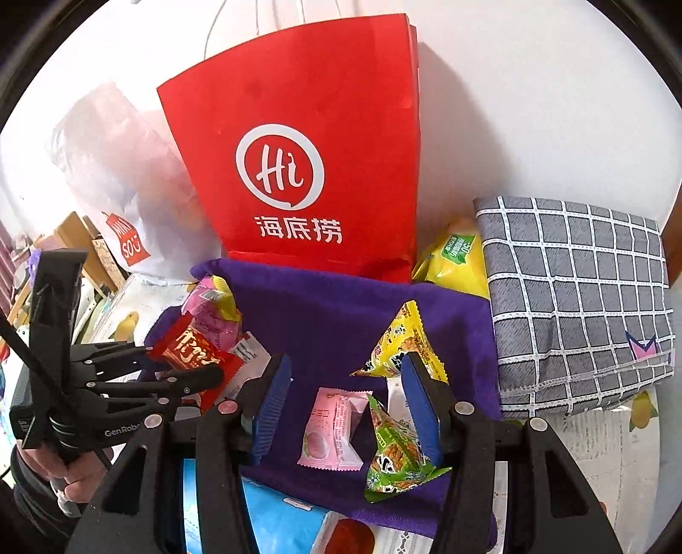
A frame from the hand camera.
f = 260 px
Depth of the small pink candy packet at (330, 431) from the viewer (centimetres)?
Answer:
17.8
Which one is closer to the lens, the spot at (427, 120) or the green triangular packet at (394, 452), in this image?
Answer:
green triangular packet at (394, 452)
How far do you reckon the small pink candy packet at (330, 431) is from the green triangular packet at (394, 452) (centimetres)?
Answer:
6.1
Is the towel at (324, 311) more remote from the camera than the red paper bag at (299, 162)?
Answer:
yes
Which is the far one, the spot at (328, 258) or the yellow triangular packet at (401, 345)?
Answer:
spot at (328, 258)
